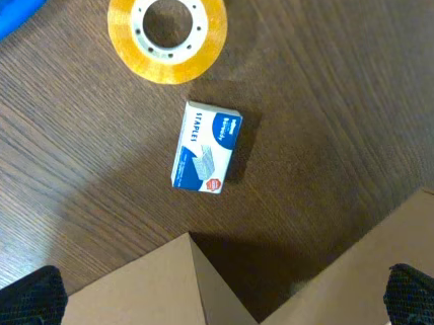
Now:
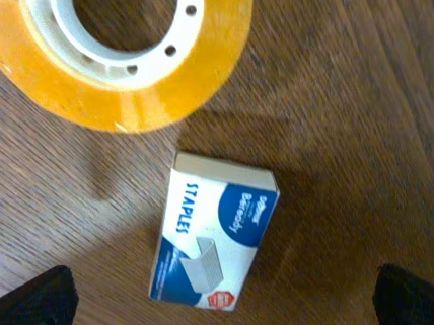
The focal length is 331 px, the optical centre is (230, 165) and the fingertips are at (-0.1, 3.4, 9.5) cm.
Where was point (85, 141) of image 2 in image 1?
[140, 96]
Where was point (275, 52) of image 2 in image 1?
[236, 48]
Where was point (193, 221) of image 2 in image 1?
[199, 134]
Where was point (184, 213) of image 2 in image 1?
[194, 129]
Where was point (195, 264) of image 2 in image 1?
[199, 161]
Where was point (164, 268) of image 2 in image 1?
[183, 165]
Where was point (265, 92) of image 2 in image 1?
[232, 68]
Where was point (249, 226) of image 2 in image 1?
[228, 136]
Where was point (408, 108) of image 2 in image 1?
[304, 75]
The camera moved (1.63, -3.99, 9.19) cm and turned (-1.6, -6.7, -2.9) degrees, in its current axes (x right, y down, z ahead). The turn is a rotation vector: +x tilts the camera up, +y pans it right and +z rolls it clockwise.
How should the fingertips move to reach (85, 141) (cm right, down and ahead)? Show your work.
In image 1: (140, 96)
Lens distortion: small
Corrected for the turn = (140, 96) rotated by (1.6, 6.7, 2.9) degrees = (184, 85)
Disparity in x = 184 - 85 = 99 px
Pixels from centre = 184 - 230 = -46 px
Depth = (focal length * move right - pixels from centre * move ahead) / disparity = (331 * 1.63 - (-46) * 9.19) / 99 = (539.53 - (-422.74)) / 99 = 962.27 / 99 = 9.7 cm
Right of the camera = (x - centre x) * depth / focal length = (85 - 230) * 9.7 / 331 = -4.2 cm
Down from the camera = (y - centre y) * depth / focal length = (141 - 165) * 9.7 / 331 = -0.7 cm
From the fingertips = (right, down, depth) - fingertips = (-4.2, -0.7, 9.7) - (-0.1, 3.4, 9.5) = (-4.1, -4.1, 0.2) cm
Would the fingertips close on that exact spot? no
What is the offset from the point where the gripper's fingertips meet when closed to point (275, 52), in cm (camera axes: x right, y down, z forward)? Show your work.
In image 1: (236, 48)
Lens distortion: small, but there's too little parallax to triangulate reliably
Depth by eye: about 9.1 cm
Right of the camera = (x - centre x) * depth / focal length = (275 - 230) * 9.1 / 331 = 1.2 cm
Down from the camera = (y - centre y) * depth / focal length = (52 - 165) * 9.1 / 331 = -3.1 cm
From the fingertips = (right, down, depth) - fingertips = (1.2, -3.1, 9.1) - (-0.1, 3.4, 9.5) = (1.3, -6.5, -0.4) cm
Would the fingertips close on that exact spot? no
